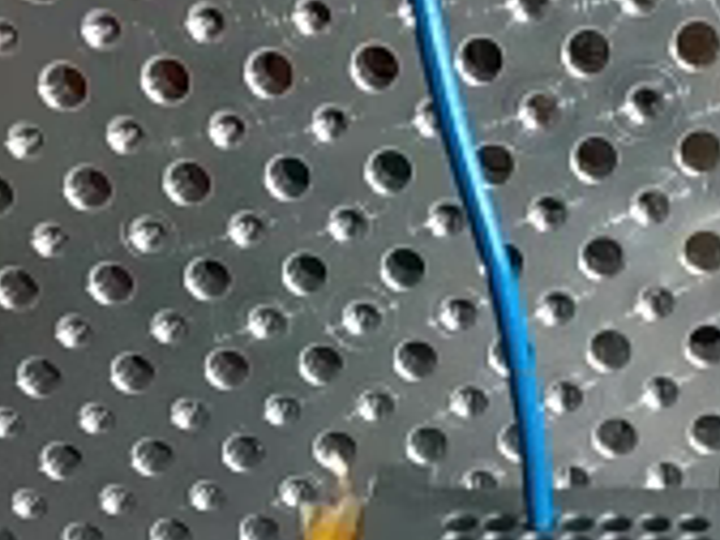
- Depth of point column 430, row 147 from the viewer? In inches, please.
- About 9.9 inches.
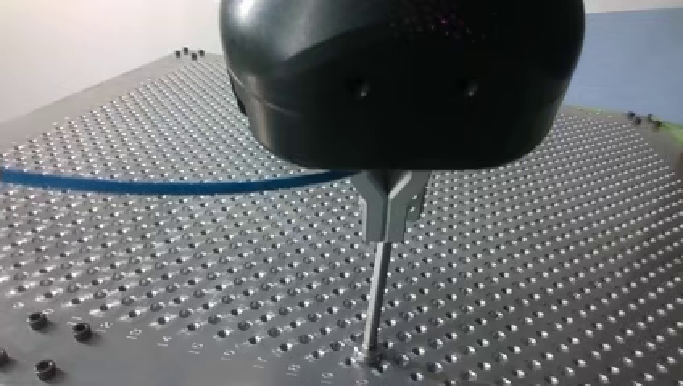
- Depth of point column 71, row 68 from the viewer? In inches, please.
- About 59.5 inches.
